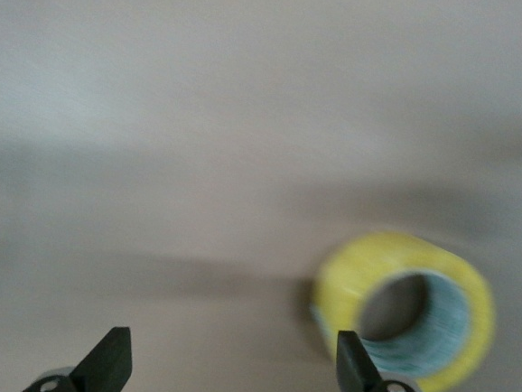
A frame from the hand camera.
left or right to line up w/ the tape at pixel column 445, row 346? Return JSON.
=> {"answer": "right"}
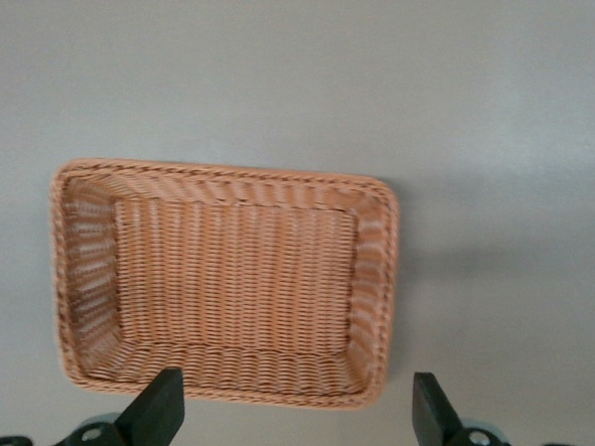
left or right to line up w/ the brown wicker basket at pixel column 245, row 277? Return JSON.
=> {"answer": "left"}
